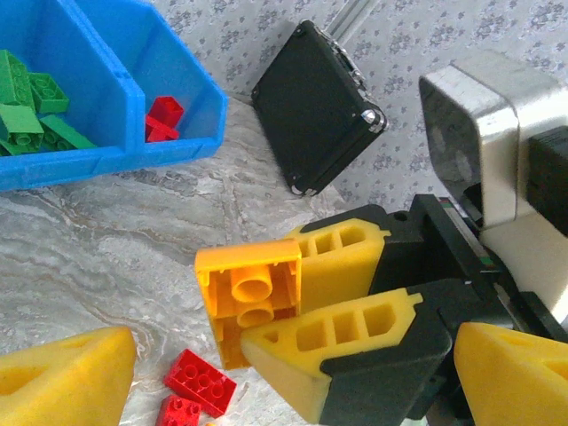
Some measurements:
checking depth order, the point at (26, 57) or the point at (389, 180) nearer the camera? Answer in a sentence.
I'd say the point at (26, 57).
Is the point at (24, 150) farther from the camera than the point at (546, 59), or is it the other way around? Tell me briefly.
The point at (546, 59), by depth.
Which is nearer in depth, the point at (437, 57) or the point at (56, 59)? Answer in a sentence.
The point at (56, 59) is in front.
Estimate depth: the point at (524, 59). [millimeters] Tell me briefly.
Around 618 millimetres.
